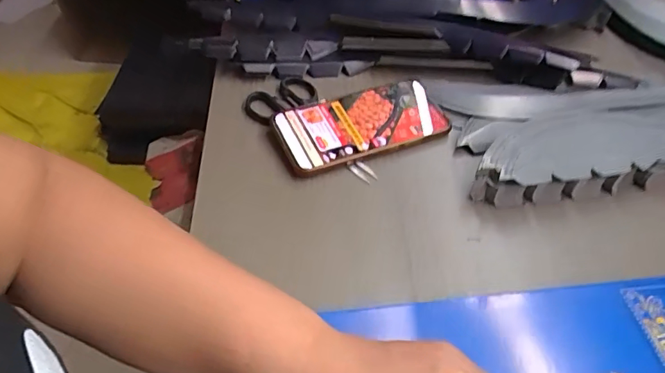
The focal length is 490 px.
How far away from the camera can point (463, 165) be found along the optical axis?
45.7cm

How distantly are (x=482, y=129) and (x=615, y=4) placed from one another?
0.319 meters

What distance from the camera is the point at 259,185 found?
1.431 ft

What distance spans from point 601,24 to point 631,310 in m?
0.436

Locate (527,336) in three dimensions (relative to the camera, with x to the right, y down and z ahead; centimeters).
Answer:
(13.4, 10.2, 33.3)

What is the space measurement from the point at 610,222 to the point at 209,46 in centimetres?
42.1

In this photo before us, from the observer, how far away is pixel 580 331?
340 millimetres

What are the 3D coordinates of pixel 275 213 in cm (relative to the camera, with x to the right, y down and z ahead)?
(-5.4, 2.5, 45.5)

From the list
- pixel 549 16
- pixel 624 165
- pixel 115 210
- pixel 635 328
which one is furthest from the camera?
pixel 549 16

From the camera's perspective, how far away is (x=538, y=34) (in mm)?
606

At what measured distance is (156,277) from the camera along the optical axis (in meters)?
0.268

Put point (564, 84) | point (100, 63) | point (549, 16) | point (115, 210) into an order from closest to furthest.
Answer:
point (115, 210) < point (564, 84) < point (549, 16) < point (100, 63)

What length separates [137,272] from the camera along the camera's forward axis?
0.267 m

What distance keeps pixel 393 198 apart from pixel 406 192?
0.52 inches

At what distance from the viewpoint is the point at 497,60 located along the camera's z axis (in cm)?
51.9

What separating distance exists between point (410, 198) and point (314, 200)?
8.8cm

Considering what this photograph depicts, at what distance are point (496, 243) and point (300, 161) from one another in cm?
19.8

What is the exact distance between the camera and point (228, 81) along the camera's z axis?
510mm

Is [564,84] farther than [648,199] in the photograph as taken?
Yes

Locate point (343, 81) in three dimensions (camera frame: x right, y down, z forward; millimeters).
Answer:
(12, -112, 523)

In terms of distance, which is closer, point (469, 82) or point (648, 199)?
point (648, 199)

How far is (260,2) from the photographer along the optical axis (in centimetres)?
57.3

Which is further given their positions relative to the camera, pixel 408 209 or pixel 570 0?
pixel 570 0
